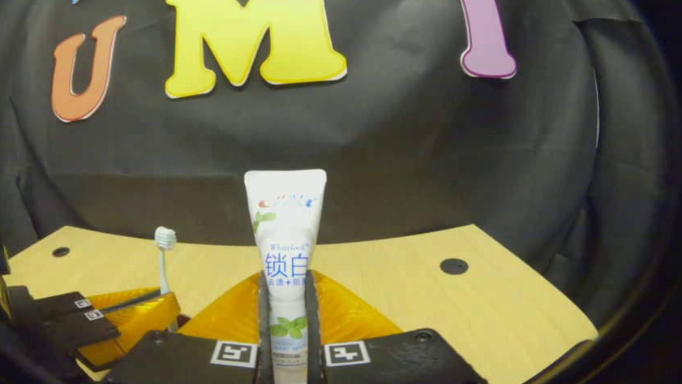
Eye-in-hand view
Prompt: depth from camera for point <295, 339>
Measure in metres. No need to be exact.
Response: 0.10

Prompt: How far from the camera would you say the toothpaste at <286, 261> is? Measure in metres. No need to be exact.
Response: 0.13

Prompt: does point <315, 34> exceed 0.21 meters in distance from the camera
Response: yes

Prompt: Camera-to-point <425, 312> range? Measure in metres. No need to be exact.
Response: 0.33

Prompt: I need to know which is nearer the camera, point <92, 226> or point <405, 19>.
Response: point <405, 19>

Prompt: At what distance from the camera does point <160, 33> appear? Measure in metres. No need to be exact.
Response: 0.35

